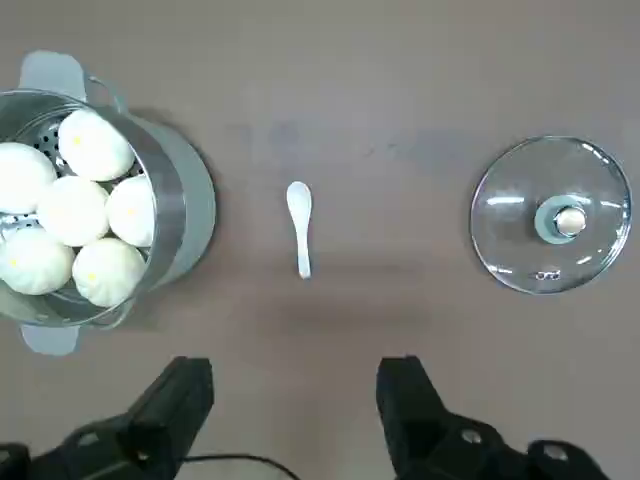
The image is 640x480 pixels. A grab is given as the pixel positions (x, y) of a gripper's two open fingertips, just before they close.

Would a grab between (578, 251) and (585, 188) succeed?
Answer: No

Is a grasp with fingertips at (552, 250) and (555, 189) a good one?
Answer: Yes

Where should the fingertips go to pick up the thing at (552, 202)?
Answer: [[527, 206], [583, 234]]

